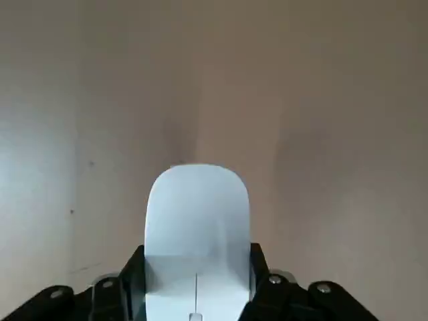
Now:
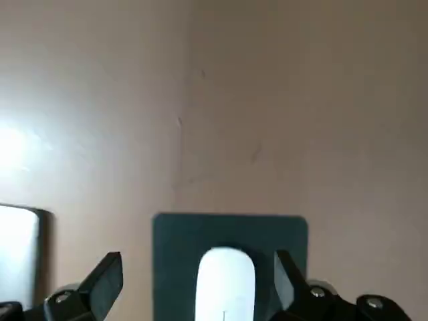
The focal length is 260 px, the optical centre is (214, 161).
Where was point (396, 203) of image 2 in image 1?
hidden
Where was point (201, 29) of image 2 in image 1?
[89, 110]
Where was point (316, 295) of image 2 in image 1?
on the gripper
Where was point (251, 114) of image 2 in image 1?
[142, 201]
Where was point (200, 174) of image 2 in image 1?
[94, 259]
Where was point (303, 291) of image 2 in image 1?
on the gripper
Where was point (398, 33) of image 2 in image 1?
[292, 124]
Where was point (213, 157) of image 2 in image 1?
[106, 243]
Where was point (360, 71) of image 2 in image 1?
[254, 161]
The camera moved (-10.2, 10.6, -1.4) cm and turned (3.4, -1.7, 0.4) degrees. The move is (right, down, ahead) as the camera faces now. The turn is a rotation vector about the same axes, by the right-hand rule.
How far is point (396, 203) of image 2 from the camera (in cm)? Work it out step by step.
In image 1: hidden, so can't triangulate
Depth ≈ 26.4 cm
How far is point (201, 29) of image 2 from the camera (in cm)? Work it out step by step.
In image 1: (89, 110)
Lens distortion: small
Without the rotation = (89, 110) rotated by (-3.4, 1.7, -0.4) degrees = (99, 127)
Parallax in x = 99 - 201 = -102 px
Pixels from centre = 99 - 214 = -115 px
Depth = (focal length · move right - pixels from centre · move ahead) / parallax = (260 · (-10.2) - (-115) · (-1.4)) / (-102) = (-2652 - 161) / (-102) = -2813 / (-102) = 27.6 cm
